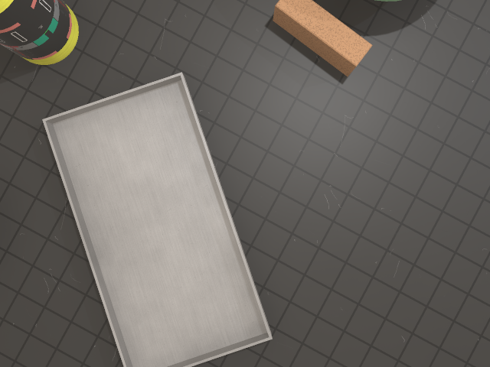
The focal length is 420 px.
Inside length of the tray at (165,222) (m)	0.23
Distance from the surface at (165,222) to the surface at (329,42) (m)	0.20
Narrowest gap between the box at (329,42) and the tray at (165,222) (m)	0.09
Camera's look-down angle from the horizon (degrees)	89
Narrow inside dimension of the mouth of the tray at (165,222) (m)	0.12
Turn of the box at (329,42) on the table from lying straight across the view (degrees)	37
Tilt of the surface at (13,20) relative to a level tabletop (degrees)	90
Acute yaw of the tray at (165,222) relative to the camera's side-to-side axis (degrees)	71
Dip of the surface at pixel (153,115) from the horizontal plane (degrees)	0
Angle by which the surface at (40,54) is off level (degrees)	90
